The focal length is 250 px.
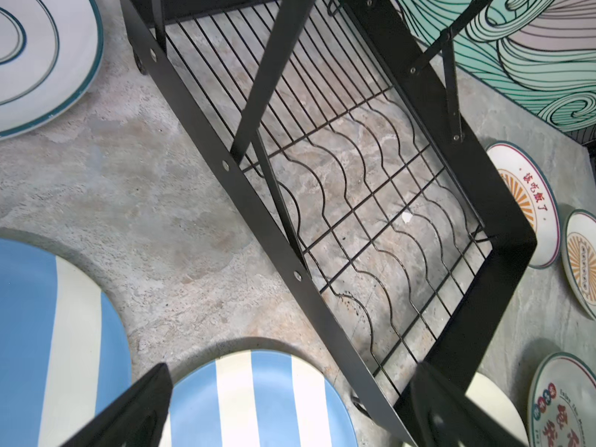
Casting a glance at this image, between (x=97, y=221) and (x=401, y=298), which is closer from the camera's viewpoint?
(x=97, y=221)

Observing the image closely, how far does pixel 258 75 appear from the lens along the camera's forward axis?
0.402 ft

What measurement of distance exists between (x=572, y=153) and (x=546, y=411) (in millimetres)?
525

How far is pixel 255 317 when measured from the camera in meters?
0.226

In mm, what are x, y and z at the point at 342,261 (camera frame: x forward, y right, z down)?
(268, 47, 39)

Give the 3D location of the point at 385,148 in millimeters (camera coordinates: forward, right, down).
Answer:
(328, 112, -90)

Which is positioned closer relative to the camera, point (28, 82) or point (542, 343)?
point (28, 82)

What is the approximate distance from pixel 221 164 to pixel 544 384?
1.601 ft

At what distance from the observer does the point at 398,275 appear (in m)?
0.291

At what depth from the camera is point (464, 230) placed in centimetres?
36.0

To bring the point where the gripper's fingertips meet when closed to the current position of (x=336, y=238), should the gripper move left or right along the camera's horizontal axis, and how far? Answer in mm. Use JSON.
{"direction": "right", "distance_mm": 41}

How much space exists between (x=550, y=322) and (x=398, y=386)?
31.7cm

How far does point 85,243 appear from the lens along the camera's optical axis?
7.46 inches

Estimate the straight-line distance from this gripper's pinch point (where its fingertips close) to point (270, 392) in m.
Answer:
0.148

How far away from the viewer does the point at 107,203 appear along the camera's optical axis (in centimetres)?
20.1

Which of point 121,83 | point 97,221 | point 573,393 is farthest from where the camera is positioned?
point 573,393

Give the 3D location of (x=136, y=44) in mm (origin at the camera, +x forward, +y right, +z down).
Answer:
(208, -134, -139)

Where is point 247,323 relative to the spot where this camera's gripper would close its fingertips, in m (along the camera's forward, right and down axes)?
(0.130, -0.043, 0.031)

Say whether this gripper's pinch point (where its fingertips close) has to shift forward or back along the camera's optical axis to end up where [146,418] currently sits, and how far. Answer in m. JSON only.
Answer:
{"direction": "back", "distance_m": 0.018}

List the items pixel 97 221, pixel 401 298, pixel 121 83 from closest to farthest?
pixel 97 221
pixel 121 83
pixel 401 298

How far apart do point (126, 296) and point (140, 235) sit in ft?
0.150

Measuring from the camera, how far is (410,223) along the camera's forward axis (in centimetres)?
31.8

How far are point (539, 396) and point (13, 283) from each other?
0.571 m

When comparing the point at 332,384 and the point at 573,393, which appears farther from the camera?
the point at 573,393

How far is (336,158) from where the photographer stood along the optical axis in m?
0.289

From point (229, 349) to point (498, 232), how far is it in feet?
1.179

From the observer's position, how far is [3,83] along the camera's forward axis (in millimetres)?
190
